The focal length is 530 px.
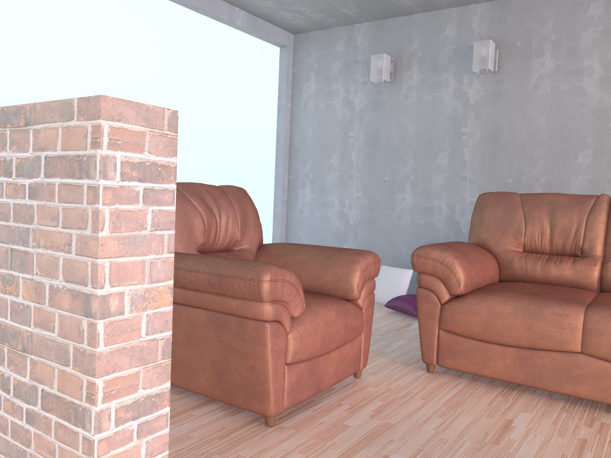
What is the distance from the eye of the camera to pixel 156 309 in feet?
3.93

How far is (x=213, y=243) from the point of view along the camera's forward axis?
2.59 m

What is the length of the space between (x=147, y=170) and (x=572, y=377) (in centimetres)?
206

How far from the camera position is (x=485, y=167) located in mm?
4208

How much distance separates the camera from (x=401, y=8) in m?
4.38

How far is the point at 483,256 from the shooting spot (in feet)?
9.82

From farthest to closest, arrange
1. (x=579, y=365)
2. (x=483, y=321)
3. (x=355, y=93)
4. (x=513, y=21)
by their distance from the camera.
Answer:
(x=355, y=93), (x=513, y=21), (x=483, y=321), (x=579, y=365)

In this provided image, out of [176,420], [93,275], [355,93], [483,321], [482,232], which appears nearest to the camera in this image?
[93,275]

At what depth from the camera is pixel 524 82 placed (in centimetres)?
403

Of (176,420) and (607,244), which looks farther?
(607,244)

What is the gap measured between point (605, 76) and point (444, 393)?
2.69m

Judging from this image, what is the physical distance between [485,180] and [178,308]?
293 centimetres

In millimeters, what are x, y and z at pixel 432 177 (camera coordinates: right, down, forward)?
(1069, -435, 4462)

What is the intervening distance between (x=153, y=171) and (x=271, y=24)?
4.17 m

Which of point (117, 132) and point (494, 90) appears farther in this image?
point (494, 90)

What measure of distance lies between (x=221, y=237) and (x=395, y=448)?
1.28 meters

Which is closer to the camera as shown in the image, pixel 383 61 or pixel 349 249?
pixel 349 249

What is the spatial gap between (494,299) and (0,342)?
2.04 metres

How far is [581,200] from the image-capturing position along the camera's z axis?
3.01 m

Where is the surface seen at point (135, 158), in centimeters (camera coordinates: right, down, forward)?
(-36, -15, 112)

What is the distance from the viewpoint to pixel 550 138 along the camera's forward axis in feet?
12.9

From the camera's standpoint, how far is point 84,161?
1.09 meters

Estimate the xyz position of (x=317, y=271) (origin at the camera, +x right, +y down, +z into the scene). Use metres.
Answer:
(0.06, 0.21, 2.55)
